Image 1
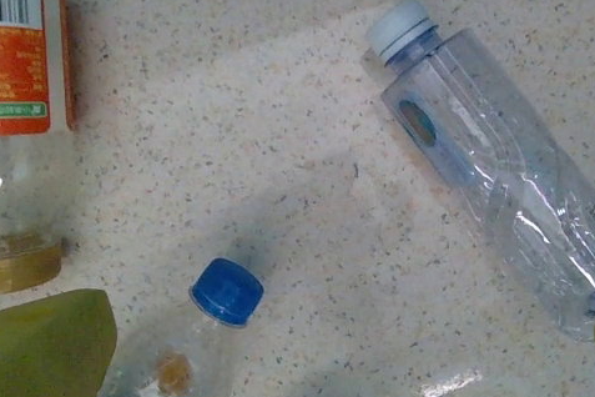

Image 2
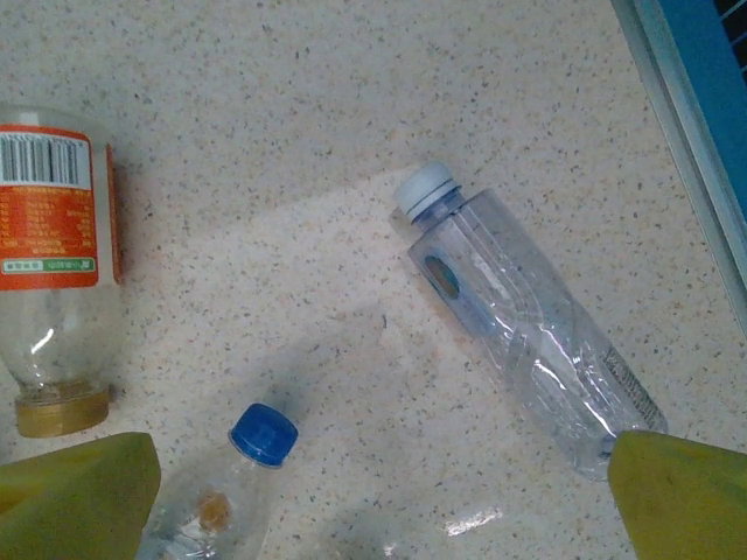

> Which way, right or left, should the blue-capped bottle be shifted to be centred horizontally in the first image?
right
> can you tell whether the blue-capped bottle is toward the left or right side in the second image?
left
